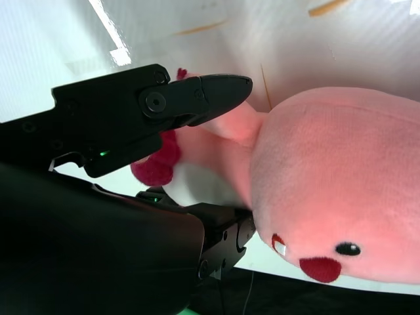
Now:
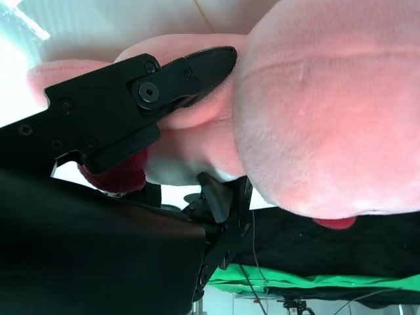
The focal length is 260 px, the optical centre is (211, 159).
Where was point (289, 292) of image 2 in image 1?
out of view
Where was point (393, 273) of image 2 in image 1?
out of view
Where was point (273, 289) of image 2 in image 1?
out of view
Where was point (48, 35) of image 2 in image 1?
hidden
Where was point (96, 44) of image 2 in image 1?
hidden
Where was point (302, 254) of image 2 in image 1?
out of view
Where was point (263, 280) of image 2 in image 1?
out of view
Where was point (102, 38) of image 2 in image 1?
hidden
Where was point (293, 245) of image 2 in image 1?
out of view
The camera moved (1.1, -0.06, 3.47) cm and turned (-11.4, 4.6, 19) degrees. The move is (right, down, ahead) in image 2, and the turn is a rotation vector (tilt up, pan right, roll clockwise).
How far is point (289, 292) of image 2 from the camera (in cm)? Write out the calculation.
In image 1: out of view, so can't triangulate
Depth ~ 102.1 cm
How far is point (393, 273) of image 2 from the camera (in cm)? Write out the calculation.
In image 1: out of view, so can't triangulate
Depth ~ 56.8 cm
